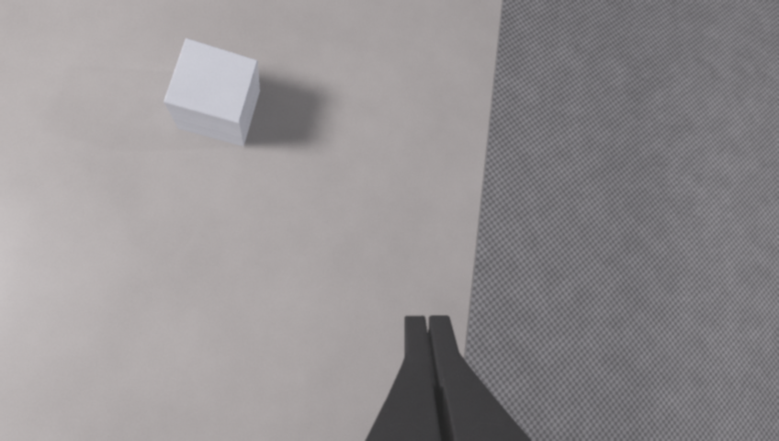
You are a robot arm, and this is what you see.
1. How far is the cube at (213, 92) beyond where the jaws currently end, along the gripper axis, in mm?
90 mm
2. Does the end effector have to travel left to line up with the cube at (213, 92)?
yes
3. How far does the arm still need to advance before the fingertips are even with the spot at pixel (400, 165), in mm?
141 mm
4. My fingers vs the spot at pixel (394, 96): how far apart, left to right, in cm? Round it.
1 cm left
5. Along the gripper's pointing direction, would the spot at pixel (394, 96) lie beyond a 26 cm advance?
no
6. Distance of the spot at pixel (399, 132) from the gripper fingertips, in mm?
163 mm
